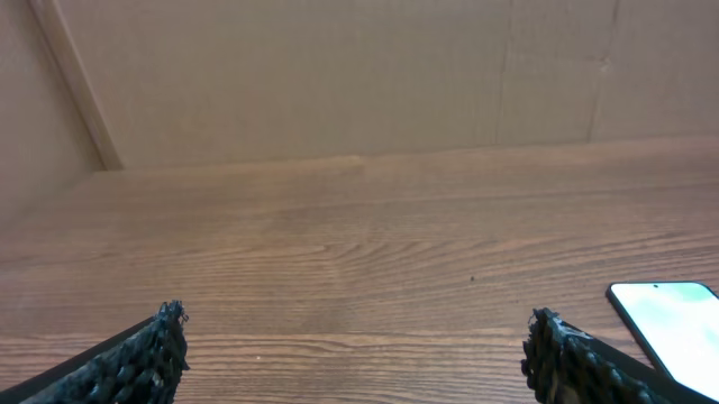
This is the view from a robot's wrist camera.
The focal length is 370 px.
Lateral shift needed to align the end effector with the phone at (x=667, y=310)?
24.2 cm to the right
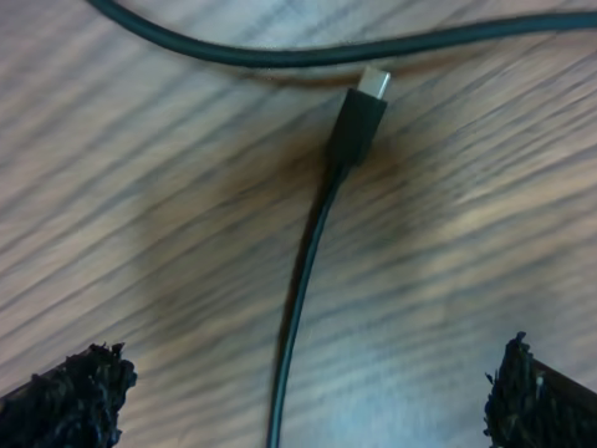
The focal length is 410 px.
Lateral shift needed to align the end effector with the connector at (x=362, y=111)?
1.4 cm to the right
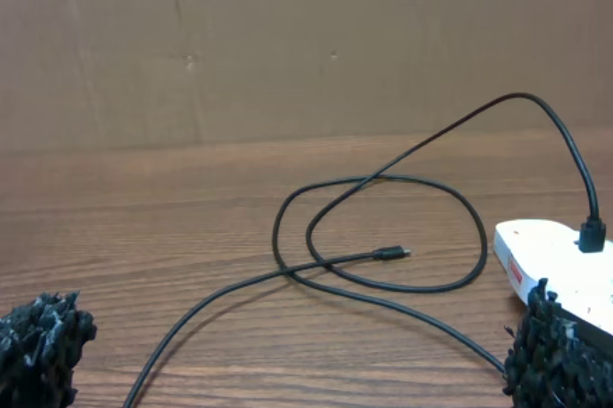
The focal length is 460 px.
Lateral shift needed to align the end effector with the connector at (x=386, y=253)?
7.2 cm to the right
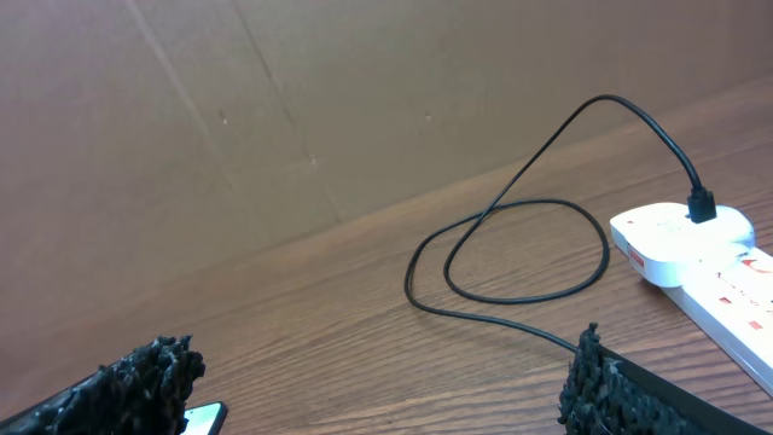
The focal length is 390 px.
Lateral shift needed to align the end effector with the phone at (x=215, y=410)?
15.8 cm to the left
